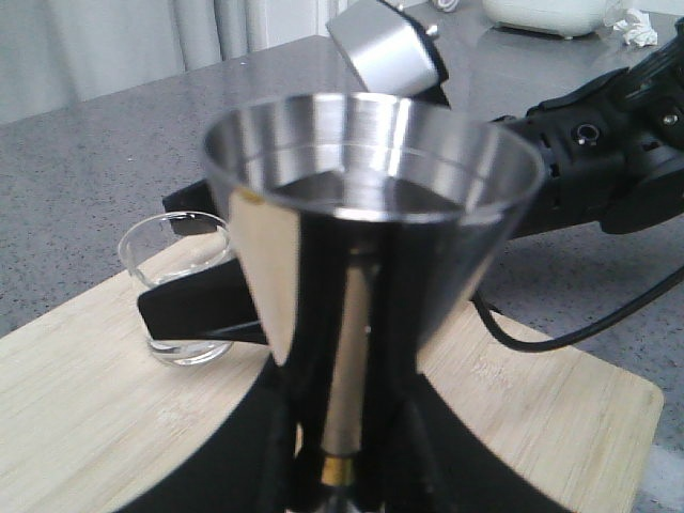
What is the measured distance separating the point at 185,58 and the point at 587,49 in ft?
1.93

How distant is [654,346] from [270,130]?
0.29 m

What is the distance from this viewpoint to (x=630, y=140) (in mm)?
234

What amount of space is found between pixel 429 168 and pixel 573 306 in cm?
25.9

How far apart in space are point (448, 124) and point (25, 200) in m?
0.41

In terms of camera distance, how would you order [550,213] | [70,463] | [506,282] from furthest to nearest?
[506,282], [550,213], [70,463]

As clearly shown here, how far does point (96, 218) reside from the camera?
0.39 meters

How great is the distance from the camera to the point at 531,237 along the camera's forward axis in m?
0.38

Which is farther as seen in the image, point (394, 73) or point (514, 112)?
point (514, 112)

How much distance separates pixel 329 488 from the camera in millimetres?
85

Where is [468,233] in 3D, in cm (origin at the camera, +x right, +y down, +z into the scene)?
(1.5, 0.0, 6.1)

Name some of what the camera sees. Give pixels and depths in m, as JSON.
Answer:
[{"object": "steel jigger", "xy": [370, 246], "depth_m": 0.059}]

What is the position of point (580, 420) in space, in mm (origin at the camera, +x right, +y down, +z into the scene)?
(104, 81, 233)

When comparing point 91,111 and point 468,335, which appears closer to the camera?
point 468,335

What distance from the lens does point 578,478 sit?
210 mm

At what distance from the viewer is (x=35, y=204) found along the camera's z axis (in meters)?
0.41

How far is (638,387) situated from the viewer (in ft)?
0.81

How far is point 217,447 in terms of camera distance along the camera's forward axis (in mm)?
70
